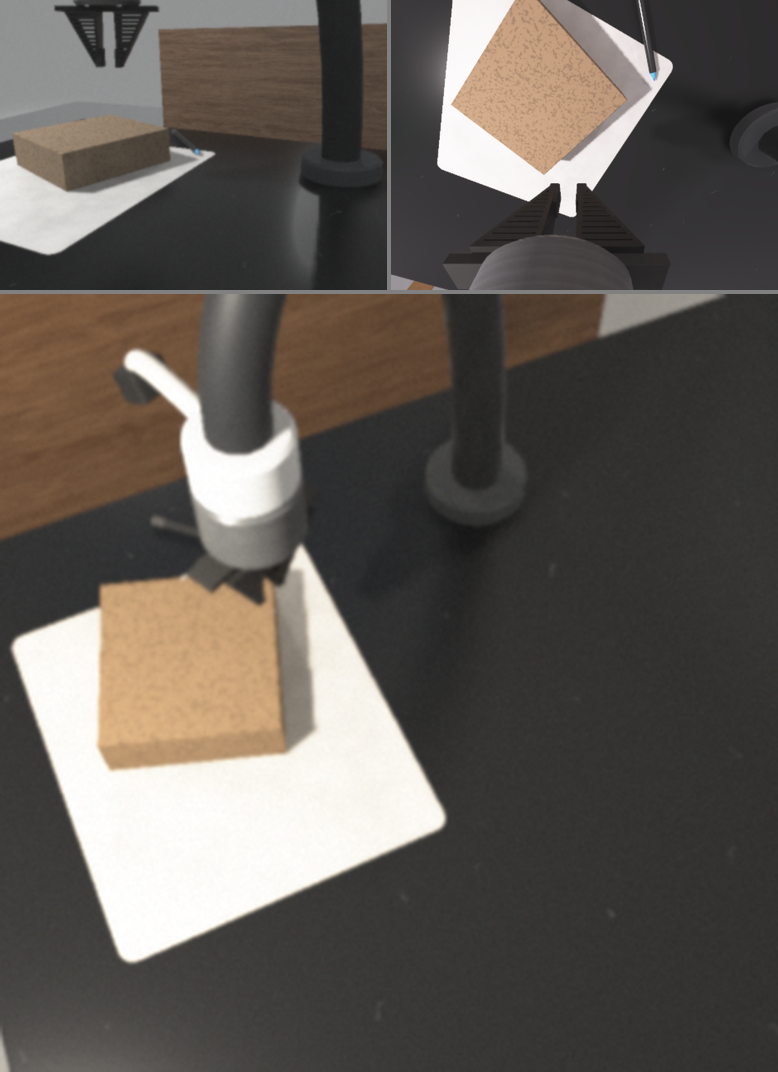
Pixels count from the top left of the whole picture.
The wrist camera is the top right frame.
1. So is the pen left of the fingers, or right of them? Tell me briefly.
Right, judging by the image.
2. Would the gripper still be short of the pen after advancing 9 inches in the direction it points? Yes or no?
no
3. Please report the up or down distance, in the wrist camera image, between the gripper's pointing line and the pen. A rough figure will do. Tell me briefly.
Just 6 inches up.
